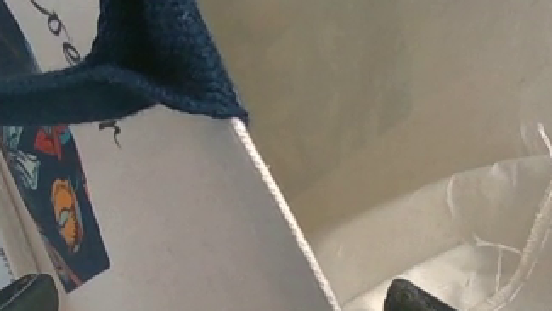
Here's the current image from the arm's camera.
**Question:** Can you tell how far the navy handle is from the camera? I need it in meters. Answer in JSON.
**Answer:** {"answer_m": 0.105}

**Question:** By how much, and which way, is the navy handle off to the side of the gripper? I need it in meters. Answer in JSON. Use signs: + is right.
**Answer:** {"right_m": -0.009}

